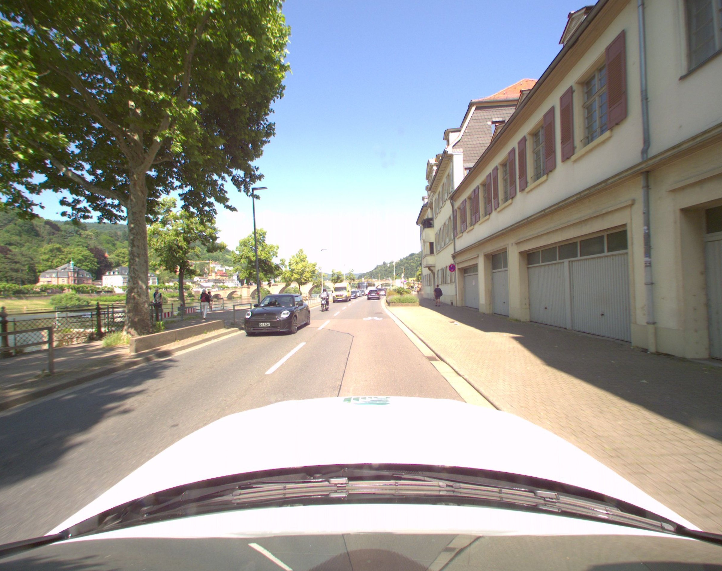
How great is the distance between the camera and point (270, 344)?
812 centimetres

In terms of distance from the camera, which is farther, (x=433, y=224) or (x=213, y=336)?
(x=433, y=224)

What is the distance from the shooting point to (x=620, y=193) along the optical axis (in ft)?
22.1

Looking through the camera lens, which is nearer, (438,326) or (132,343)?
(132,343)

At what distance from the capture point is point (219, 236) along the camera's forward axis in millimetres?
20860

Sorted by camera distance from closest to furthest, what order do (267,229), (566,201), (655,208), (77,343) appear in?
(655,208) < (566,201) < (77,343) < (267,229)

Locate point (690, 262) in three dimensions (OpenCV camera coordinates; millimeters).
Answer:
(6220, -430, 5439)

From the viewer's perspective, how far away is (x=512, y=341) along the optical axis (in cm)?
782

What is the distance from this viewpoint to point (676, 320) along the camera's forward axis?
547cm

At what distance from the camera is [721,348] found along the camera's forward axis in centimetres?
512

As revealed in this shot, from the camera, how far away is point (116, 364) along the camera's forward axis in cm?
601

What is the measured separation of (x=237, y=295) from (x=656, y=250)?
97.7 feet

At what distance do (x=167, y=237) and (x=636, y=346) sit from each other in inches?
883

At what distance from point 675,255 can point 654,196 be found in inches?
51.0

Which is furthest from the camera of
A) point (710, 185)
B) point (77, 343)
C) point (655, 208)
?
point (77, 343)

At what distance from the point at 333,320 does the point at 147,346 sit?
781 cm

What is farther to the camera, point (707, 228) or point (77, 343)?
point (77, 343)

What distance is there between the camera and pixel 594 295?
804 centimetres

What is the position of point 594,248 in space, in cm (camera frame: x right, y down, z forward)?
(644, -100, 798)

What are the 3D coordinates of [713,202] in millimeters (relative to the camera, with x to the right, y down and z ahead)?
(6056, -1407, 4951)

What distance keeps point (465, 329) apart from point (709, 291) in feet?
19.5

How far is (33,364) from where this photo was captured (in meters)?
6.05

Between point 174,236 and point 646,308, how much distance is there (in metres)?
22.5
